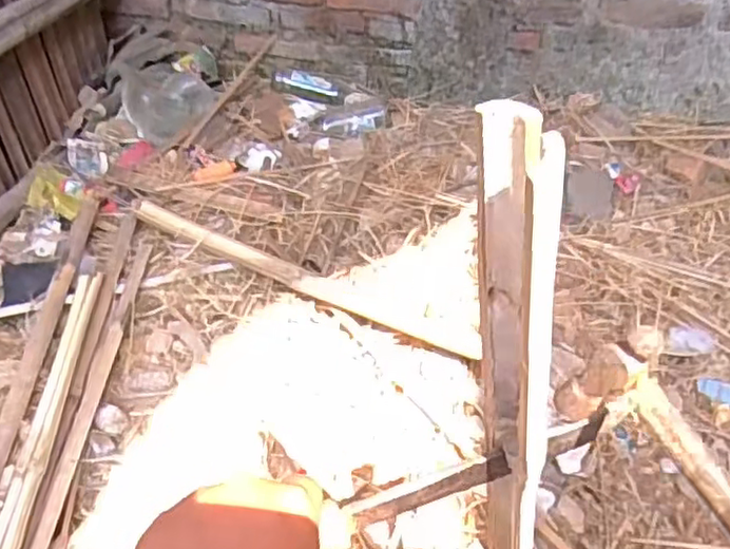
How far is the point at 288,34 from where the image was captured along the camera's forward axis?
1743mm

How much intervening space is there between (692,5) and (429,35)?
23.39 inches

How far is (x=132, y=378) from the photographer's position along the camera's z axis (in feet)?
3.478

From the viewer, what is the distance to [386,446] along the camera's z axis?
0.967 metres

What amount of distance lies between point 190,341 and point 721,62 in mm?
1362

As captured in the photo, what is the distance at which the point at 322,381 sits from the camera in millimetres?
1051

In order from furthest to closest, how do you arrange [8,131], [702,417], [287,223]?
[8,131], [287,223], [702,417]

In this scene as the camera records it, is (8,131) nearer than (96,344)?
No

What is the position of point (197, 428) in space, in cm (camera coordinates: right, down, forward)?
(-24.2, 22.2, 99.4)

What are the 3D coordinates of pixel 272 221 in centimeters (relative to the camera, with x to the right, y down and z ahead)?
(-17.4, -10.0, 129.4)

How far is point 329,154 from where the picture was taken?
4.990ft

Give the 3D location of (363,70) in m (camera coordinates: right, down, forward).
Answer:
(-0.004, -0.515, 1.734)

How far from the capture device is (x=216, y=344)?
1.106m

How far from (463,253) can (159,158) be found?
72.1 cm

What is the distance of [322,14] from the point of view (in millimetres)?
1693

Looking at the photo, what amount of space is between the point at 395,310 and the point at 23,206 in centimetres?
81.2

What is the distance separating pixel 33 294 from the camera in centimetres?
120.8

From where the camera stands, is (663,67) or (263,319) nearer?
(263,319)

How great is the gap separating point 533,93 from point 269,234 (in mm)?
795

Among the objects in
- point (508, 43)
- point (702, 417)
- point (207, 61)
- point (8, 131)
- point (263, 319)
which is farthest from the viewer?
point (207, 61)

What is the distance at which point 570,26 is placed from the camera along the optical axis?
5.210 ft

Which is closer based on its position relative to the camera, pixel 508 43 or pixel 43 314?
pixel 43 314

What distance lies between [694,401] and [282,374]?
622 mm
